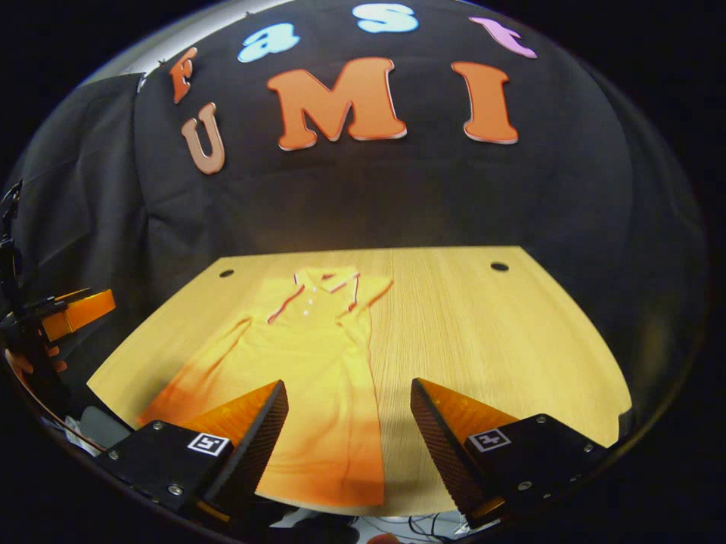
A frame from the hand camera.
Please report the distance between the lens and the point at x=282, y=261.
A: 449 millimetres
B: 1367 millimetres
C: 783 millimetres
C
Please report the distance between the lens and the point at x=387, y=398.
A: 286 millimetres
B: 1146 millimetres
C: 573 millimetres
A
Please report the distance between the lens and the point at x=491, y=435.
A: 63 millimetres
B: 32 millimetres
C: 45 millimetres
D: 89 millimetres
A
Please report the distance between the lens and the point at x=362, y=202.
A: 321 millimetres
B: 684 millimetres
B
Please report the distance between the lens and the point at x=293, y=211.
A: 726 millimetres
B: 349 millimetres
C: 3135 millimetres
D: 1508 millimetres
A
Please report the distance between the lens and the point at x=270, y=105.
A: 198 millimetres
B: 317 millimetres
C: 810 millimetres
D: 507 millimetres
D
